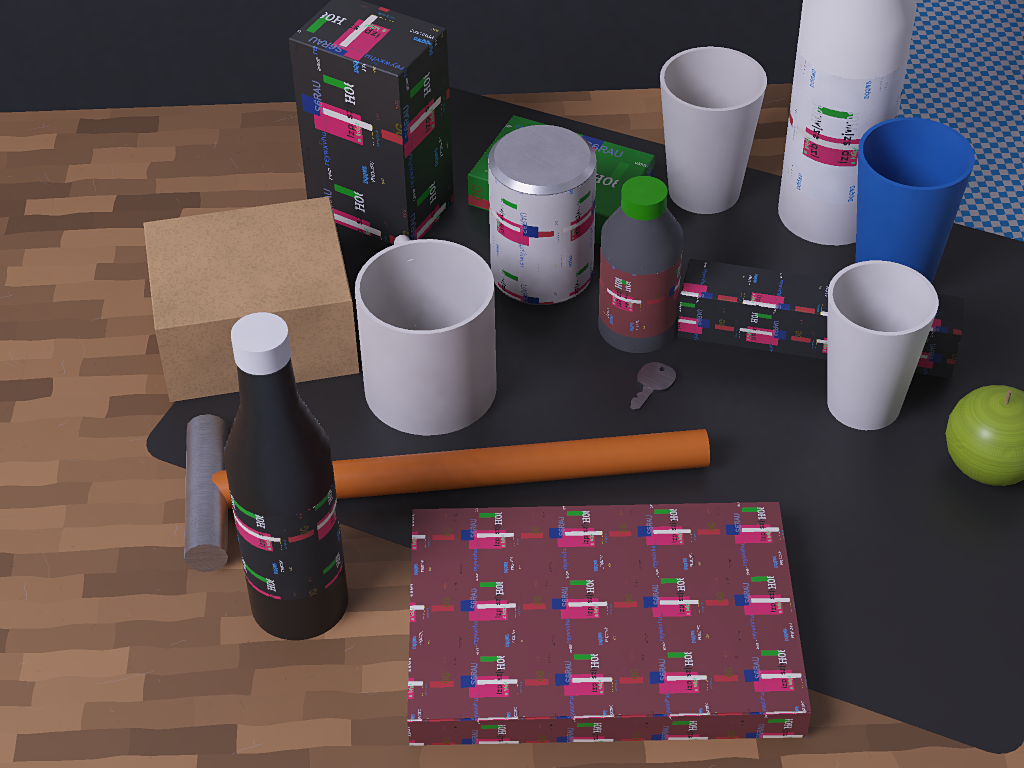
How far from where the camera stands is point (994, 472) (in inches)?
46.36

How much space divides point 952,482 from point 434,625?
0.357 metres

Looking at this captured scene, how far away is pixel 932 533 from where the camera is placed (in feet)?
3.878

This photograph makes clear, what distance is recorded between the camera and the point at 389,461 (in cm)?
119.5

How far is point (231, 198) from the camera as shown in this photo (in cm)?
141.7

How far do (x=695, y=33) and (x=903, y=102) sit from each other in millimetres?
872

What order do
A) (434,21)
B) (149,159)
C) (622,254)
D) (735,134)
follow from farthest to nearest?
(434,21), (149,159), (735,134), (622,254)

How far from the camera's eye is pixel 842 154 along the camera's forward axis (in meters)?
1.311

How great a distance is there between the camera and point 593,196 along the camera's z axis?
1287mm

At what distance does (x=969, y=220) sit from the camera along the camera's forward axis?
2307mm

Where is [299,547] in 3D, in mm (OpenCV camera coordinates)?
(-121, 93, 1069)

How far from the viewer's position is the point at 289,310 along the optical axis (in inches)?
48.45

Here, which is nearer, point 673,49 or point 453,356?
point 453,356

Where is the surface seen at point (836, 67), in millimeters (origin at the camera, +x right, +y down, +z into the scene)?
(219, -214, 1262)

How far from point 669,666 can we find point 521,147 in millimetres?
391

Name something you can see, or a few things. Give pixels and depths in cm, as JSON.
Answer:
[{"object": "book", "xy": [603, 625], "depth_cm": 110.4}, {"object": "can", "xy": [542, 214], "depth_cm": 126.5}]

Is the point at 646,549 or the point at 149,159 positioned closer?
the point at 646,549

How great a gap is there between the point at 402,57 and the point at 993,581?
520 mm
